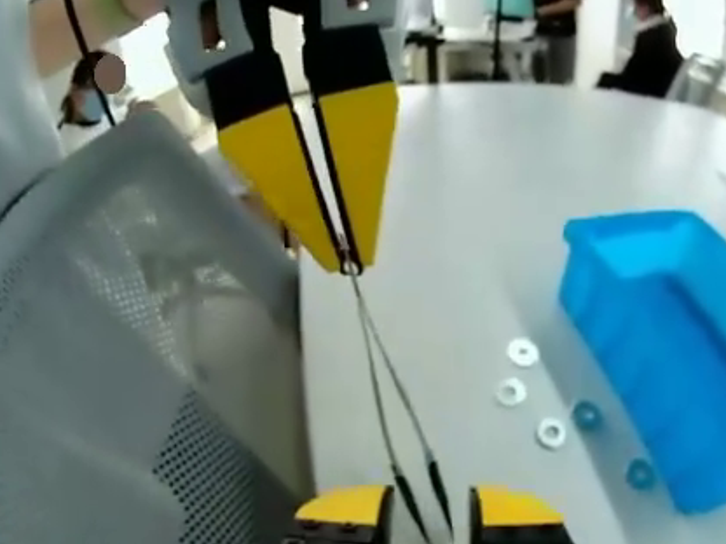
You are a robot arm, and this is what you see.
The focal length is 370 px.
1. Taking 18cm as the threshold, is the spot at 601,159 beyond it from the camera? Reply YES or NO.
YES
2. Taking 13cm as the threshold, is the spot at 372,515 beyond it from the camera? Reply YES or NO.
NO
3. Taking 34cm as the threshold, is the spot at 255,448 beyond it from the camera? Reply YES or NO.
NO
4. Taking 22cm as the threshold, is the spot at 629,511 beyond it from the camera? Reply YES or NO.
NO
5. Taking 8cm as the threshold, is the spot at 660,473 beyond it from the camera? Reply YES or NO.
YES
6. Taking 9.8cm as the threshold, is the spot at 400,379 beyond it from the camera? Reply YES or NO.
YES
